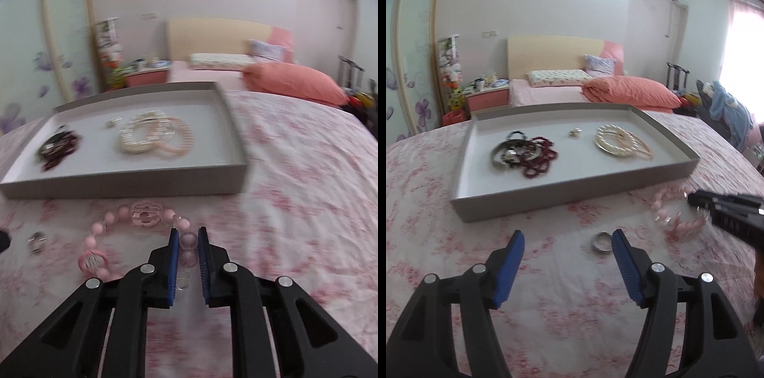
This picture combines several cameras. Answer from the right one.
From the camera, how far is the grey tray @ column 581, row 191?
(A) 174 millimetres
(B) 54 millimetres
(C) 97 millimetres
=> A
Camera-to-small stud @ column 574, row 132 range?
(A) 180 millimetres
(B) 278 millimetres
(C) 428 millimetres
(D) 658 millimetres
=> B
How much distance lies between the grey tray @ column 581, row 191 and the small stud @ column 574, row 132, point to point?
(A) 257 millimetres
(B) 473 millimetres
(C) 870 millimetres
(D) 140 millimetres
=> D
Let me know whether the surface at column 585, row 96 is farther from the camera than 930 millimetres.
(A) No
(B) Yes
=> B
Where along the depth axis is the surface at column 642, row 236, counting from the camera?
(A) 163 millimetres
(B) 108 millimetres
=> A
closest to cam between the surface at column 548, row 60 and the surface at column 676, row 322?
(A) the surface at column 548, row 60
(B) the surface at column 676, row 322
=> B
